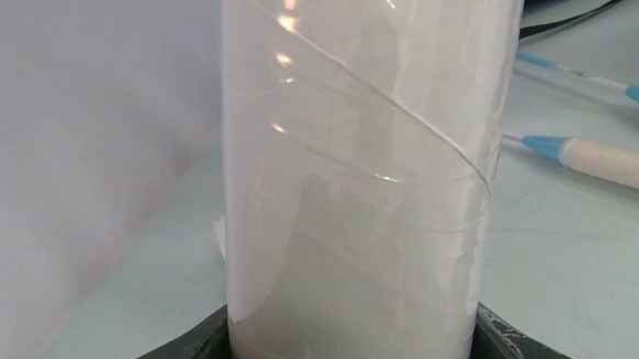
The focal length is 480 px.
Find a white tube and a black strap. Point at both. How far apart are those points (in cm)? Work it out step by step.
White tube: at (369, 63), depth ≈ 7.6 cm
Black strap: at (534, 30), depth ≈ 54.7 cm
Offset across the image ≈ 29.7 cm
Depth offset = 54.7 − 7.6 = 47.1 cm
Distance = √(offset across the image² + depth offset²) = √(29.7² + 47.1²) = 55.7 cm
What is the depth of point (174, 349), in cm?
9.8
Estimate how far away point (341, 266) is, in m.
0.085
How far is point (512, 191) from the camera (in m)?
0.417
